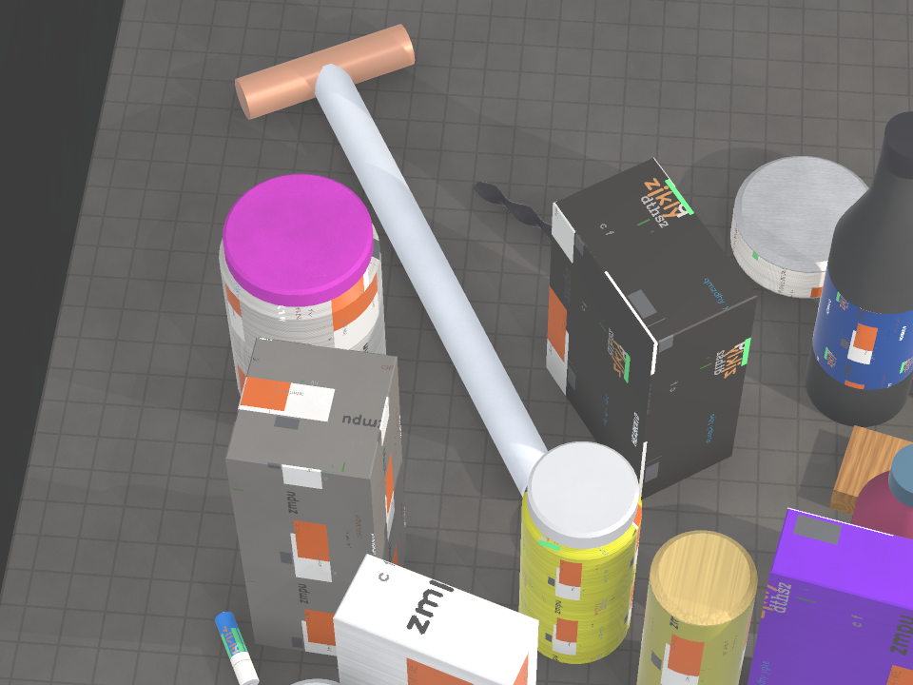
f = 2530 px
- the depth at the box at pixel (648, 325), in cm? Roughly is fine. Don't use digits.
- one hundred twenty-nine centimetres
- If I'm looking through this camera, how far away is the spot at (24, 459), in cm? Roughly is fine. Don't use digits.
- two hundred eighteen centimetres
- Which is the more distant of the spot at (636, 121) and the jar at pixel (579, 550)?
- the spot at (636, 121)
- How much distance separates the camera from the can at pixel (697, 611), in cm? Roughly is fine. Don't use digits.
- one hundred twenty-three centimetres
- Can you tell if the spot at (878, 617) is closer to the camera than the spot at (65, 218)?
- yes
- How far is the spot at (742, 418) from me, looking through this camera, in cm? Roughly is fine. Don't use digits.
- one hundred forty-five centimetres
- Looking at this photo, what's the depth of the spot at (584, 327), in cm? Roughly is fine. Don't use digits.
- one hundred thirty-seven centimetres
- Judging from the image, how far is the box at pixel (648, 325) from the spot at (878, 617), in cm? Roughly is fine. Don't use digits.
- nineteen centimetres
